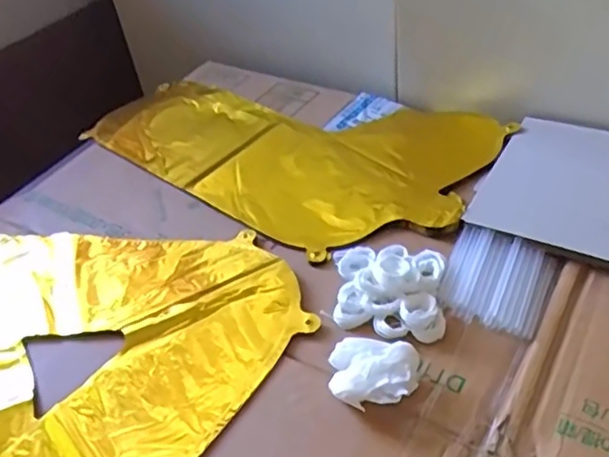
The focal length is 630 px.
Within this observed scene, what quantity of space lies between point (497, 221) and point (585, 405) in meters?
0.158

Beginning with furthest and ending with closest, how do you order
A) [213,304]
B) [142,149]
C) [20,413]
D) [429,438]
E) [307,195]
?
[142,149]
[307,195]
[213,304]
[20,413]
[429,438]

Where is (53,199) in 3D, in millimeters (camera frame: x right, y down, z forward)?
(-238, -27, 595)

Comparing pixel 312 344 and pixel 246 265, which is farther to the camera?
pixel 246 265

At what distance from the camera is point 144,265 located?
20.06 inches

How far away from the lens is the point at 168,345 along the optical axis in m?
0.442

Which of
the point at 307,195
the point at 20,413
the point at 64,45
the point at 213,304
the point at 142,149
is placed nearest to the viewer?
the point at 20,413

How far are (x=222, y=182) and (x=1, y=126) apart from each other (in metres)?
0.640

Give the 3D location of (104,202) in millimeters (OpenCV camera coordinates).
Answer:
(-185, -24, 580)

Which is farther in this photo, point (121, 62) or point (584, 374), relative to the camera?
point (121, 62)

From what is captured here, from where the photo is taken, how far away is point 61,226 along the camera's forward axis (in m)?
0.558

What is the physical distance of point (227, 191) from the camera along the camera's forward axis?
56.5 cm

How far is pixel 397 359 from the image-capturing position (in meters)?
0.393

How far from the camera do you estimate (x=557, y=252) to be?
0.474 metres

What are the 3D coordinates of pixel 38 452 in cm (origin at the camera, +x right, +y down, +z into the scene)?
(-16.5, 13.9, 39.3)

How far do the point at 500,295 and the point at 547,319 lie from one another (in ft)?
0.114

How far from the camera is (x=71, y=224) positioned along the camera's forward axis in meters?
0.563

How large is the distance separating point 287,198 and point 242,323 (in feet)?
0.482

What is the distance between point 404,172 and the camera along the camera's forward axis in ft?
1.853

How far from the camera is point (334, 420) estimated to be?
1.253 feet

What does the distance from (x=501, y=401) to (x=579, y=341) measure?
0.075m

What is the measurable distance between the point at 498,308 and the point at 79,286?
320 millimetres

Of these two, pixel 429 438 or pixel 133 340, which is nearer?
pixel 429 438
